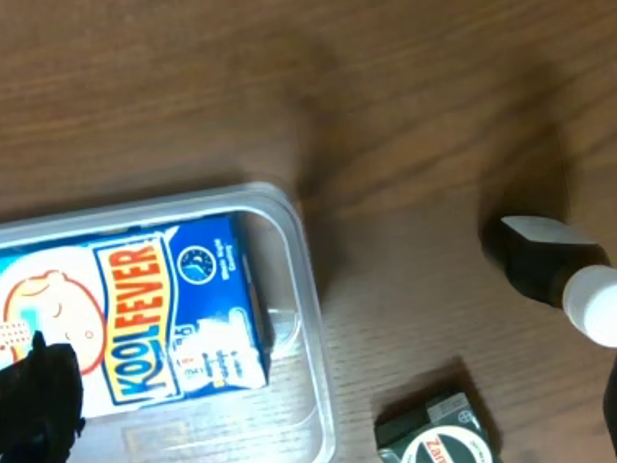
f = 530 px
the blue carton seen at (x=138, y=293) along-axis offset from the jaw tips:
6.8 inches.
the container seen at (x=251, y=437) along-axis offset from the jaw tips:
7.0 inches.
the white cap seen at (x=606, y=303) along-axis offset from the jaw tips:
4.3 inches.
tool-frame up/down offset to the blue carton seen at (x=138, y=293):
4.0 inches down.
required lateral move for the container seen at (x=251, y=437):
Left.
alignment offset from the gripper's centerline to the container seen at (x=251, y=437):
2.4 inches left; 8.6 inches down.
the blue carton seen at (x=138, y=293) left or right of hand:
Left.
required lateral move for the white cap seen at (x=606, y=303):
Right.
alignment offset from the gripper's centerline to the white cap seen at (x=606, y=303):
4.2 inches right; 2.3 inches down.
